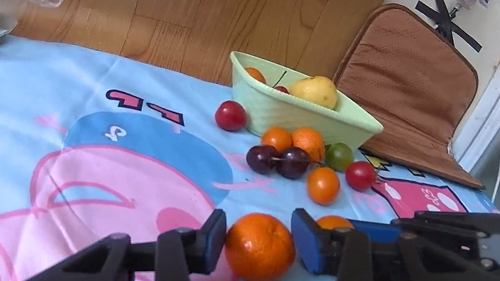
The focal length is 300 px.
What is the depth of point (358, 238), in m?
0.100
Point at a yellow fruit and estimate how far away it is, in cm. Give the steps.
Location: (319, 90)
Opposite edges: (296, 82), (337, 96)
Span in the image = sqrt((337 - 296)^2 + (96 - 82)^2) = 43 px
Physical span: about 5.9 cm
Distance = focal length * physical span / span in the image = 300 * 5.9 / 43 = 41.2 cm
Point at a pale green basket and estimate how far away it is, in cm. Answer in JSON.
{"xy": [348, 125], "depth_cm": 29.7}
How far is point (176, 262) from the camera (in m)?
0.080
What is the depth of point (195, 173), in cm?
21.2
